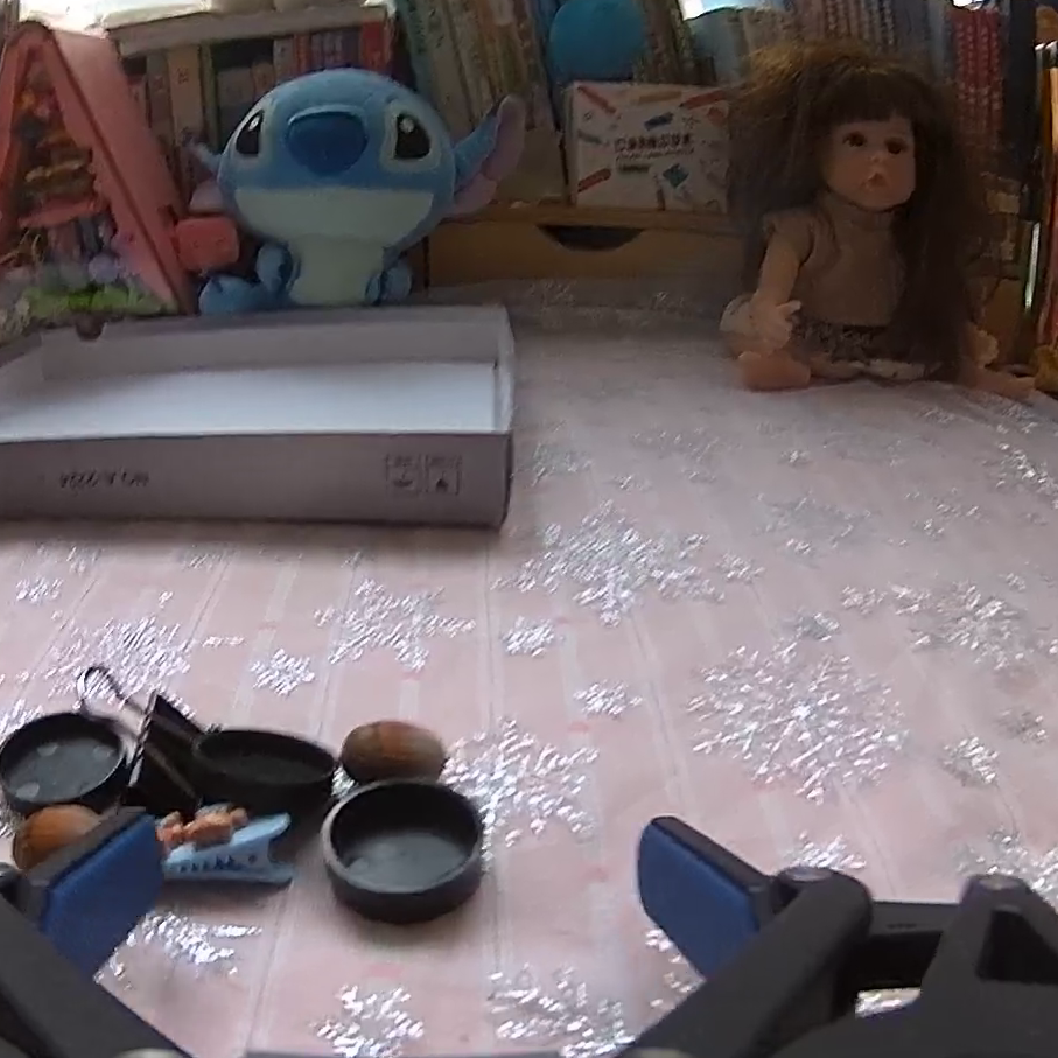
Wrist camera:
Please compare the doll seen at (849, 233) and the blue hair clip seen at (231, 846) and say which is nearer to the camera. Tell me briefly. Closer: the blue hair clip
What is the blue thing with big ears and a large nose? It is a Stitch plush toy.
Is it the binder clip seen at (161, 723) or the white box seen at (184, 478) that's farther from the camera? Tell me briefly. The more distant is the white box.
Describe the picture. A two-jawed gripper reaches over a pink snowflake cloth with small black round dishes, brown nut-like objects, a blue clip and an open box, with a blue plush, a long-haired doll and books behind.
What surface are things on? A pink cloth with silvery snowflakes
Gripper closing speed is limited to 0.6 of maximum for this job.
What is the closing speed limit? The closing speed is limited to 0.6 of maximum.
